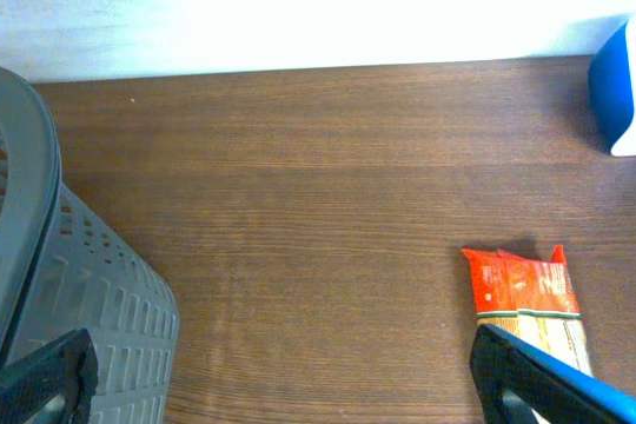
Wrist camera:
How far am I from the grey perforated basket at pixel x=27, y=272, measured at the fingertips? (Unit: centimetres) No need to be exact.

11

